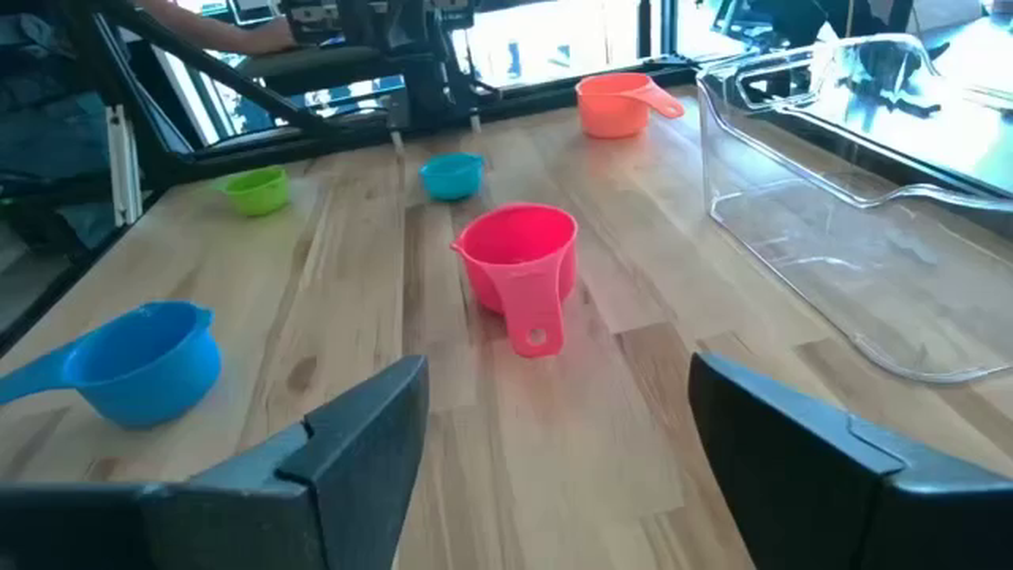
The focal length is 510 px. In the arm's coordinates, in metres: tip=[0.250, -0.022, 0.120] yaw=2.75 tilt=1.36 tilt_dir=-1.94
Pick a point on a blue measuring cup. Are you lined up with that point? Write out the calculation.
Blue measuring cup: at (143, 374)
Spot straight below the gripper: below the image
Offset right in the image ≈ -0.232 m
Offset up in the image ≈ 0.129 m
Image right, in the arm's axes = (cos(yaw), sin(yaw)) = (cos(2.75), sin(2.75)) = (-0.924, 0.382)
Image up, in the arm's axes = (-sin(yaw), cos(yaw)) = (-0.382, -0.924)
Move = offset right × image right + offset up × image up = -0.232 × (-0.924, 0.382) + 0.129 × (-0.382, -0.924) = (0.165, -0.208) m
New position = tip + move = (0.250, -0.022) + (0.165, -0.208) = (0.415, -0.230) m
Distance to move = √(0.165² + (-0.208)²) = 0.265 m
Lined up (within 0.02 m)? 0.265 ≥ 0.02, so no
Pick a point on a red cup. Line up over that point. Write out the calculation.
Red cup: at (515, 246)
Spot straight below the gripper: below the image
Offset right in the image ≈ -0.025 m
Offset up in the image ≈ 0.252 m
Image right, in the arm's axes = (cos(yaw), sin(yaw)) = (cos(2.75), sin(2.75)) = (-0.924, 0.382)
Image up, in the arm's axes = (-sin(yaw), cos(yaw)) = (-0.382, -0.924)
Move = offset right × image right + offset up × image up = -0.025 × (-0.924, 0.382) + 0.252 × (-0.382, -0.924) = (-0.073, -0.242) m
New position = tip + move = (0.250, -0.022) + (-0.073, -0.242) = (0.177, -0.264) m
Distance to move = √((-0.073)² + (-0.242)²) = 0.253 m
Already lined up (within 0.02 m)? 0.253 ≥ 0.02, so no
